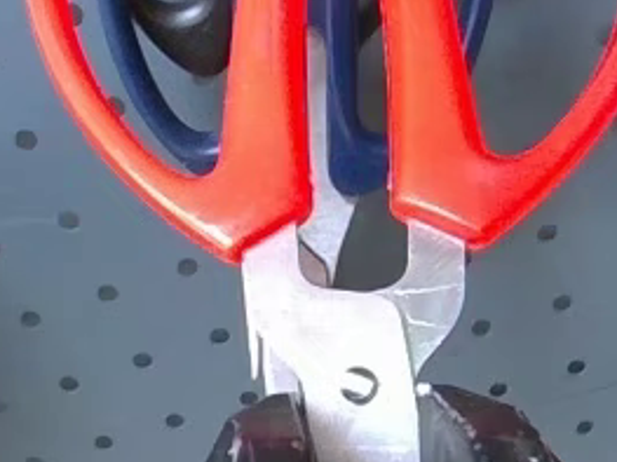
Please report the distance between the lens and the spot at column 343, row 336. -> 0.102 m.
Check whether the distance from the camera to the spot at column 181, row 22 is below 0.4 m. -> Yes.
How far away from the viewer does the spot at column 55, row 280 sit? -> 0.252 m.
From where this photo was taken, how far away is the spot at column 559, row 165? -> 0.108 m.
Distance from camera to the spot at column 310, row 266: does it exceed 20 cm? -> No.
